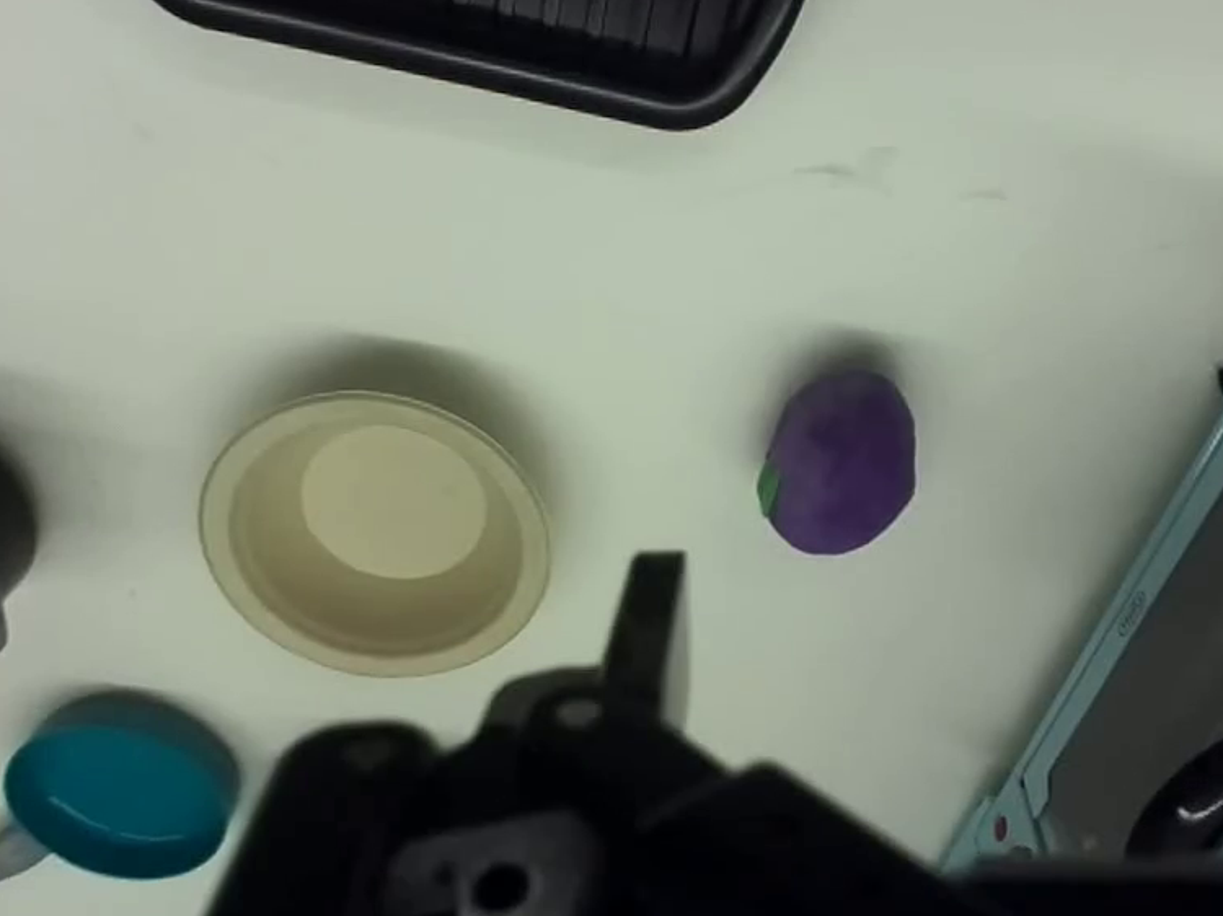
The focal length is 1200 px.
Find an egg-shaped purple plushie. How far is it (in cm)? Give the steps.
Location: (840, 462)
Endpoints: (836, 374), (836, 553)
Apparent size = 553 − 374 = 179 px
True size ≈ 7.9 cm
Distance from the camera = focal length × true size / apparent size = 1200 × 7.9 / 179 = 53.0 cm
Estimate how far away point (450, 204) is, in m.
0.505
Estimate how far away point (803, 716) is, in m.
0.664
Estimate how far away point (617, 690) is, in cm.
12.2
